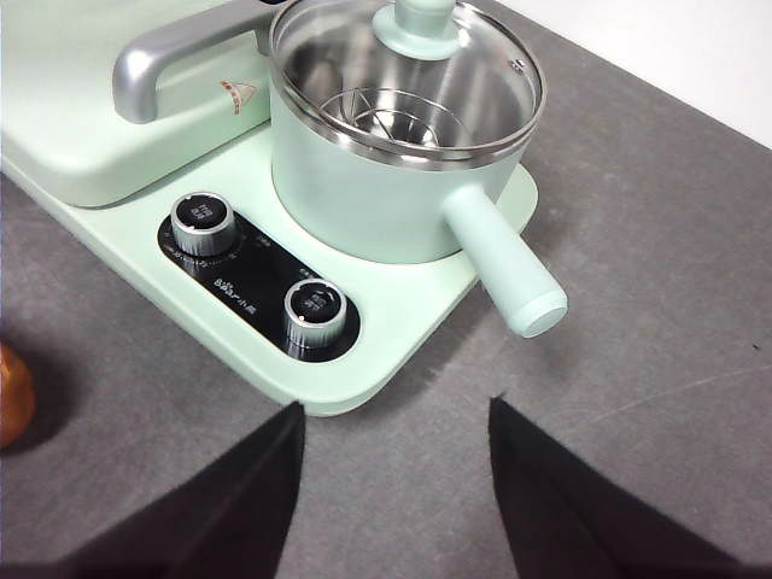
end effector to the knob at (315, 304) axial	16 centimetres.
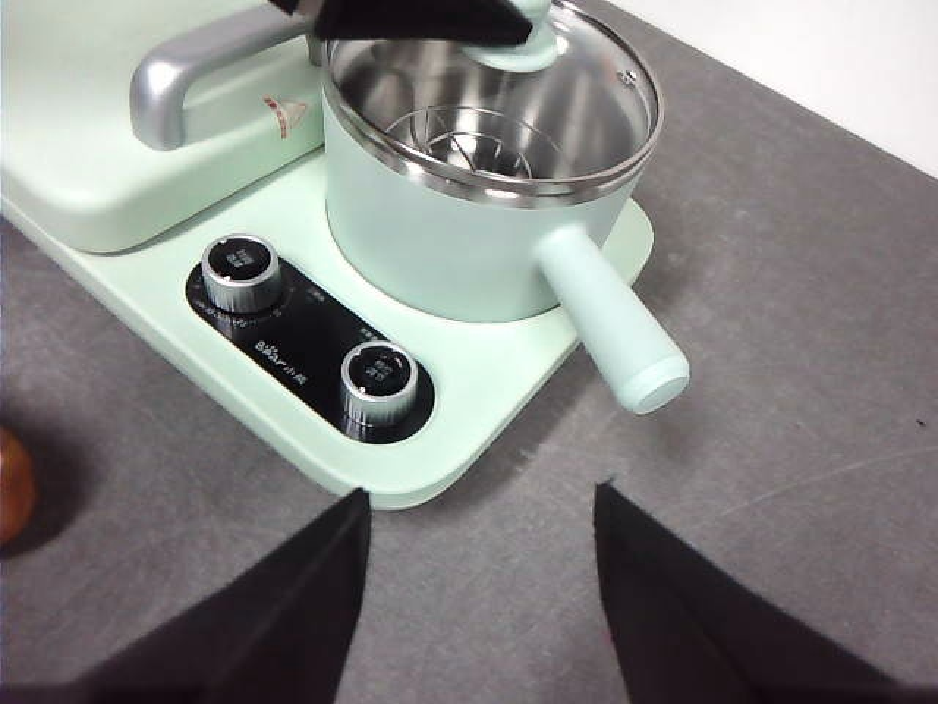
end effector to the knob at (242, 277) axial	18 centimetres.
